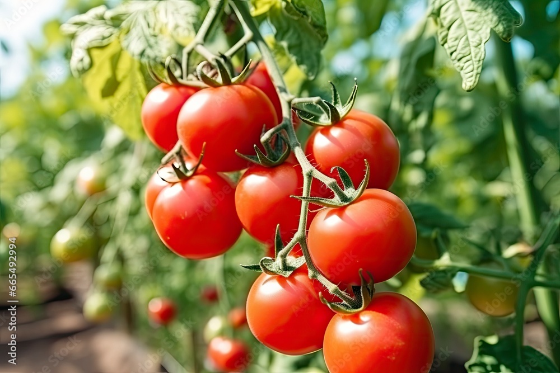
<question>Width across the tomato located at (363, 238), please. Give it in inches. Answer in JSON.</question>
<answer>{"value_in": 2.3}</answer>
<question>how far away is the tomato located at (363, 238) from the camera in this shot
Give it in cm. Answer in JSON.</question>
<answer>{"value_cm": 38.4}</answer>
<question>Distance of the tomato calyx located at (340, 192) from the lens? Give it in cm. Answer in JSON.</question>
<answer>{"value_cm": 39.0}</answer>
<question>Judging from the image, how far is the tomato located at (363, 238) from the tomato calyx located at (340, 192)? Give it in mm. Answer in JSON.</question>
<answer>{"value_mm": 28}</answer>
